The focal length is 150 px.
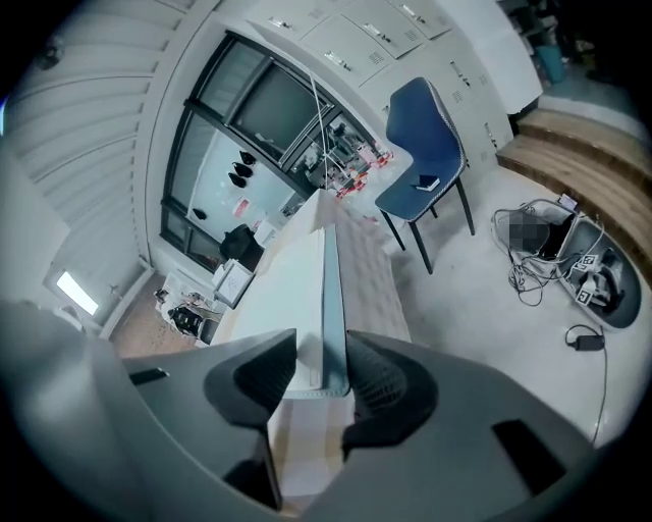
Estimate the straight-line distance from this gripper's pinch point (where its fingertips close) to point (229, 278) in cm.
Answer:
55.0

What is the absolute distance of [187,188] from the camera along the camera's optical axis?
1839 millimetres

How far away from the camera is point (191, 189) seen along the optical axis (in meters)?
1.85

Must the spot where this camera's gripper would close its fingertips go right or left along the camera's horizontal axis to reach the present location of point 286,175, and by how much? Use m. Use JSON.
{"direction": "left", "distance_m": 0.412}

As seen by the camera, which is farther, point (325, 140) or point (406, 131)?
point (325, 140)

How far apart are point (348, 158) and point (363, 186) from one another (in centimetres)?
88.6

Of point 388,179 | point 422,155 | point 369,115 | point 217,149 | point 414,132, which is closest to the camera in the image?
point 414,132

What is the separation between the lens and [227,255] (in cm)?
86.3

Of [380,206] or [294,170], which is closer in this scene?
[380,206]

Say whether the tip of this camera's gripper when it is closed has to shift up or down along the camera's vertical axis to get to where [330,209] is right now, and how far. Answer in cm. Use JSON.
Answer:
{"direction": "up", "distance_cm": 19.9}

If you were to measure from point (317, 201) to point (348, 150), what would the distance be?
163.6 cm

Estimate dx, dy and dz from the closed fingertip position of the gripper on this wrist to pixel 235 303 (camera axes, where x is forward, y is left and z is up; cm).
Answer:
(39.6, 31.3, -11.5)

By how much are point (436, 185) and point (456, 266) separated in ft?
1.54

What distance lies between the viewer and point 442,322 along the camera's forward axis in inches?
24.01

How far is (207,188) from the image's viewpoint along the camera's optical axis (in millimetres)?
1794

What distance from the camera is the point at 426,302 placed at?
0.74 metres

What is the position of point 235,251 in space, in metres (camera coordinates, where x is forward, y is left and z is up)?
(0.955, 0.594, 0.039)

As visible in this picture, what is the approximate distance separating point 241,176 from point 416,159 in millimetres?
1882

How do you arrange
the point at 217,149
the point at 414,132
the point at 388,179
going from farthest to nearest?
the point at 217,149
the point at 388,179
the point at 414,132

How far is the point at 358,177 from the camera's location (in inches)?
53.49

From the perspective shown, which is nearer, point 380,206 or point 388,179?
point 380,206

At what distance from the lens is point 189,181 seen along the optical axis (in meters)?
1.77

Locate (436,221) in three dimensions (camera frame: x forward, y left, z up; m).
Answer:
(0.953, -0.808, 0.254)

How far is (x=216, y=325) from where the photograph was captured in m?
1.51

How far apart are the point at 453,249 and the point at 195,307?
2405 millimetres

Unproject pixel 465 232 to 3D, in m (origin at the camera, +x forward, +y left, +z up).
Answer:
(0.734, -0.850, 0.145)

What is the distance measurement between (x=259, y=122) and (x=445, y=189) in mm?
1951
